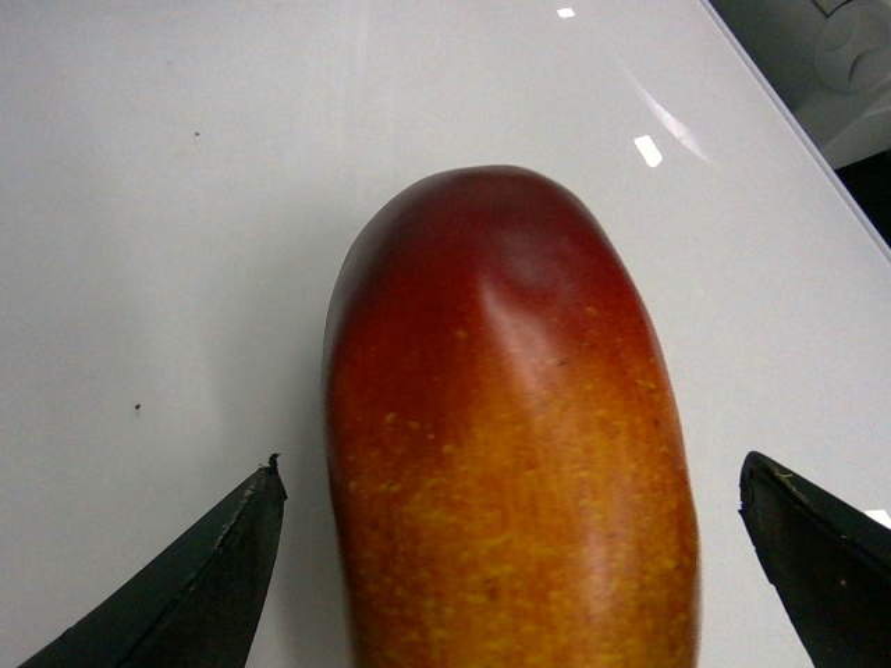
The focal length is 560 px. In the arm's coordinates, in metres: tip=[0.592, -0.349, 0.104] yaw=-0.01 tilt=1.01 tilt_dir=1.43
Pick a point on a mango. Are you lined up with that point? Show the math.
Mango: at (515, 446)
Going straight down, the gripper lands at: (508, 472)
Offset right in the picture: about -0.007 m
Offset up in the picture: about -0.004 m
Picture right, in the arm's axes = (cos(yaw), sin(yaw)) = (cos(-0.01), sin(-0.01)) = (1.000, -0.010)
Picture up, in the arm's axes = (-sin(yaw), cos(yaw)) = (0.010, 1.000)
Move = offset right * picture right + offset up * picture up = -0.007 * (1.000, -0.010) + (-0.004) * (0.010, 1.000) = (-0.007, -0.004) m
New position = tip + move = (0.592, -0.349) + (-0.007, -0.004) = (0.585, -0.353) m
Distance to move = sqrt((-0.007)^2 + (-0.004)^2) = 0.008 m
Lined up (within 0.02 m)? 0.008 < 0.02, so yes
